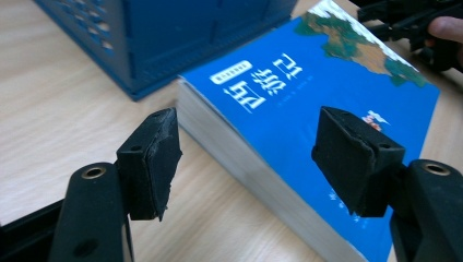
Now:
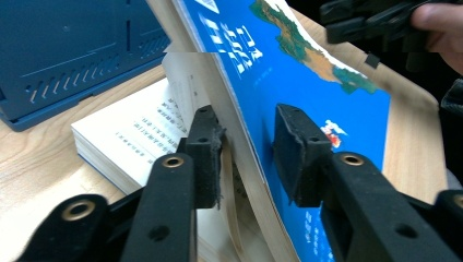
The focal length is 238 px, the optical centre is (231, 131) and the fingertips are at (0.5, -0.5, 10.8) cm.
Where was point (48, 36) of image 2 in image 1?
[166, 34]
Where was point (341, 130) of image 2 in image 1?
[383, 119]
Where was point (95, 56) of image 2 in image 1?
[188, 48]
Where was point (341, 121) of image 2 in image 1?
[383, 111]
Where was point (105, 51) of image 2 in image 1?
[195, 44]
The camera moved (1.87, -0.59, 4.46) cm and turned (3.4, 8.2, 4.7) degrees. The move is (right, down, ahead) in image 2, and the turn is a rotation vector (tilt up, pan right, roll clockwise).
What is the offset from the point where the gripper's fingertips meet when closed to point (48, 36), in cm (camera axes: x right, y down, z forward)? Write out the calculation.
Match in image 1: (166, 34)
Lens distortion: small
Without the rotation = (166, 34) rotated by (-3.4, -8.2, -4.7) degrees = (122, 53)
Parallax in x = 122 - 48 = 74 px
Pixels from centre = 122 - 231 = -109 px
Depth = (focal length * move right - pixels from centre * move ahead) / parallax = (238 * 1.87 - (-109) * 4.46) / 74 = (445.06 - (-486.14)) / 74 = 931.2 / 74 = 12.6 cm
Right of the camera = (x - centre x) * depth / focal length = (48 - 231) * 12.6 / 238 = -9.7 cm
Down from the camera = (y - centre y) * depth / focal length = (36 - 131) * 12.6 / 238 = -5.0 cm
Offset = (right, down, depth) - fingertips = (-9.7, -5.0, 12.6) - (0.5, -0.5, 10.8) = (-10.2, -4.5, 1.8) cm
Between the fingers? no
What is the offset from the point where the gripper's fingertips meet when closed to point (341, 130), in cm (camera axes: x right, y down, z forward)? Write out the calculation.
Match in image 1: (383, 119)
Lens distortion: small
Without the rotation = (383, 119) rotated by (-3.4, -8.2, -4.7) degrees = (338, 123)
Parallax in y = 123 - 130 = -7 px, too small to triangulate
Depth: about 19.3 cm
Right of the camera = (x - centre x) * depth / focal length = (341 - 231) * 19.3 / 238 = 8.9 cm
Down from the camera = (y - centre y) * depth / focal length = (130 - 131) * 19.3 / 238 = -0.1 cm
Offset = (right, down, depth) - fingertips = (8.9, -0.1, 19.3) - (0.5, -0.5, 10.8) = (8.4, 0.4, 8.5) cm
Between the fingers? no
